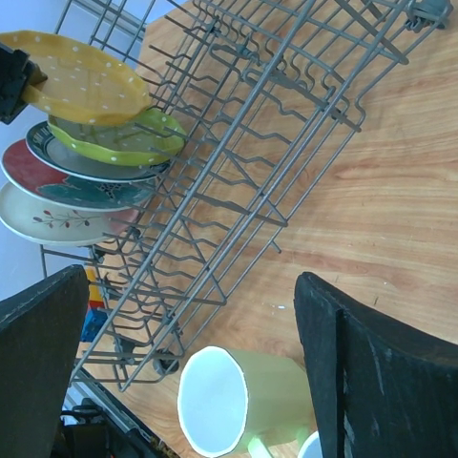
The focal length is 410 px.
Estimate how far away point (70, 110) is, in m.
0.445
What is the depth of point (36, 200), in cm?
60.1
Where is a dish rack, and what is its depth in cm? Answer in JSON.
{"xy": [273, 66], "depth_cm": 29.5}
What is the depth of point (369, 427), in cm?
7.8
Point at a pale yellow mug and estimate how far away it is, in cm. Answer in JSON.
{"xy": [256, 420], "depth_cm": 29.8}
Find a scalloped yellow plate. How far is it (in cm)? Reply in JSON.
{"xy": [118, 145], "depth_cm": 52.5}
